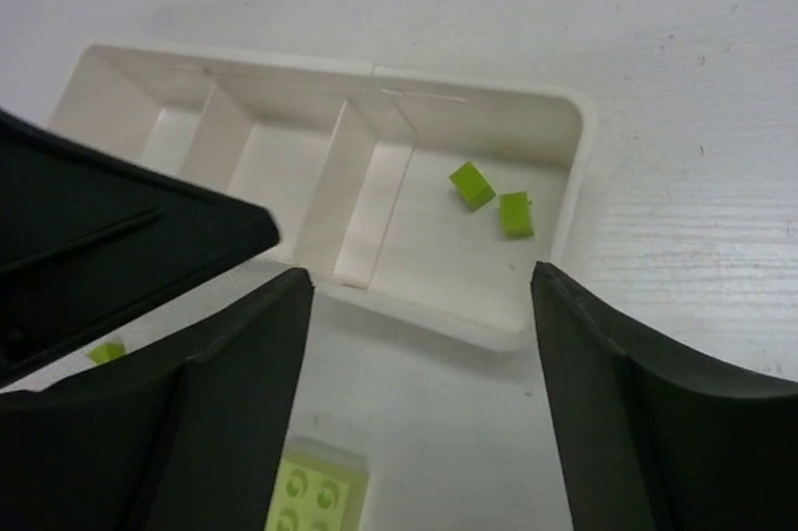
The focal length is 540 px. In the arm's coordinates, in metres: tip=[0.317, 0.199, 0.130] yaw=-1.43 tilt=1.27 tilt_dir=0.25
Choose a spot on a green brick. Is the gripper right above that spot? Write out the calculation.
Green brick: pixel (312, 492)
Where the gripper would land: (512, 331)
Offset right in the image ≈ -0.087 m
Offset up in the image ≈ -0.065 m
Image right, in the arm's axes = (cos(yaw), sin(yaw)) = (cos(-1.43), sin(-1.43)) = (0.140, -0.990)
Image up, in the arm's axes = (-sin(yaw), cos(yaw)) = (0.990, 0.140)
Move = offset right × image right + offset up × image up = -0.087 × (0.140, -0.990) + (-0.065) × (0.990, 0.140) = (-0.077, 0.077) m
New position = tip + move = (0.317, 0.199) + (-0.077, 0.077) = (0.240, 0.276) m
Distance to move = √((-0.077)² + 0.077²) = 0.109 m
Lined up (within 0.02 m)? 0.109 ≥ 0.02, so no
